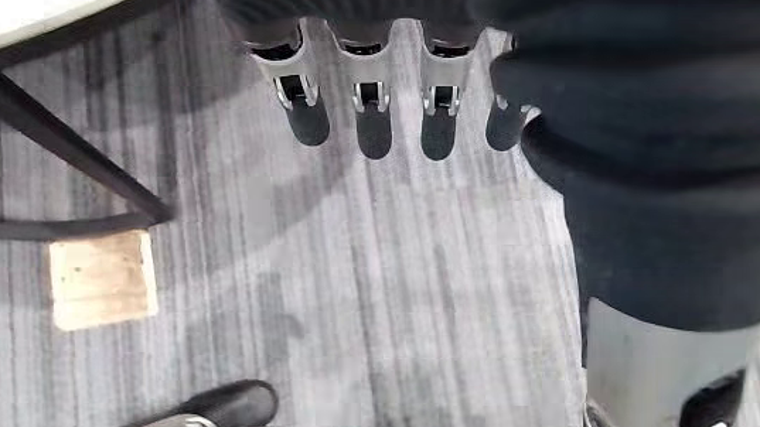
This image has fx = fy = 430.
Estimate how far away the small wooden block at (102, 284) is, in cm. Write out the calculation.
Physical size ≈ 10.3 cm
Edge pixels: (96, 239), (108, 323)
Apparent size = sqrt((108 - 96)^2 + (323 - 239)^2) = 85 px
Distance from the camera = focal length * physical size / apparent size = 430 * 10.3 / 85 = 52.1 cm
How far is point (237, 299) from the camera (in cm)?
54.0
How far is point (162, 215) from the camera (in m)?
0.522
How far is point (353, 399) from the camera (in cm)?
55.0
